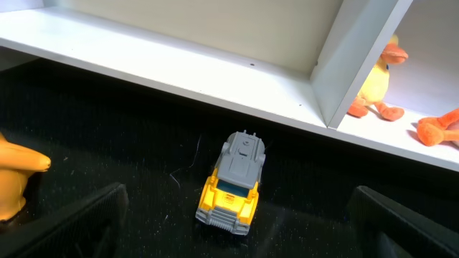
would 4 centimeters of forward travel leave the gripper short of the orange duck seen at column 14, row 180
(Y/N)
Y
Is the yellow-and-grey toy truck seen at column 233, row 182 within a radius of 20 centimeters around the gripper fingertips? (Y/N)
Y
Does the orange duck seen at column 14, row 180 appear on the right-hand side relative to the gripper? (Y/N)
N
